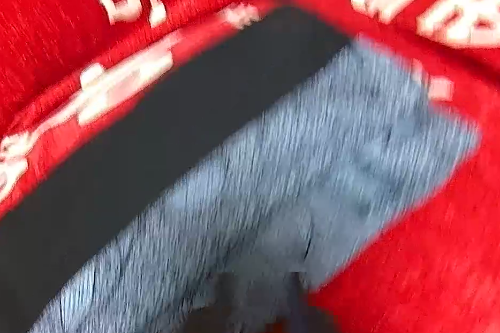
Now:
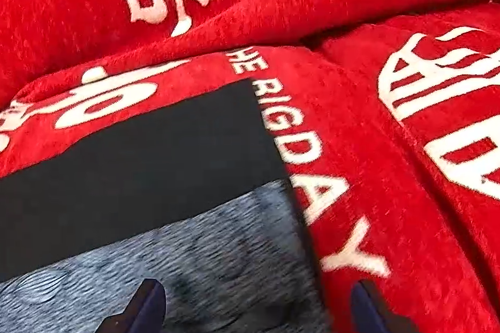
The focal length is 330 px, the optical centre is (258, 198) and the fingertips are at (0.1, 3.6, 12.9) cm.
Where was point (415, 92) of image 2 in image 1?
out of view
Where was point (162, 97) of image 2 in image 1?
[186, 54]
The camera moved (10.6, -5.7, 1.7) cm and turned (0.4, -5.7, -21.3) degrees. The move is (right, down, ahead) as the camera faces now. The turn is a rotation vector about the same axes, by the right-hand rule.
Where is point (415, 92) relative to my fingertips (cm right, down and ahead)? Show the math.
Match in image 1: out of view, so can't triangulate
Depth by eye ~ 28.2 cm
Right of the camera ~ 15.2 cm
Down from the camera ~ -10.4 cm
From the fingertips = (right, down, depth) - fingertips = (15.2, -10.4, 28.2) - (0.1, 3.6, 12.9) = (15.1, -14.0, 15.3) cm
Is that point where the fingertips would close? no
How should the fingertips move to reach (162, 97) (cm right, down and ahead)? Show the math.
Match in image 1: (186, 54)
Lens distortion: noticeable, but triangulation still works here
Corrected for the turn = (186, 54) rotated by (-0.4, 5.7, 21.3) degrees = (275, 48)
Shift in x = 275 - 162 = 113 px
Pixels from centre = 275 - 258 = 17 px
Depth = (focal length * move right - pixels from centre * move ahead) / shift = (330 * 10.6 - 17 * 1.7) / 113 = (3498 - 28.9) / 113 = 3469.1 / 113 = 30.7 cm
Right of the camera ~ -9.6 cm
Down from the camera ~ -10.1 cm
From the fingertips = (right, down, depth) - fingertips = (-9.6, -10.1, 30.7) - (0.1, 3.6, 12.9) = (-9.7, -13.7, 17.8) cm
Is that point where the fingertips would close? no
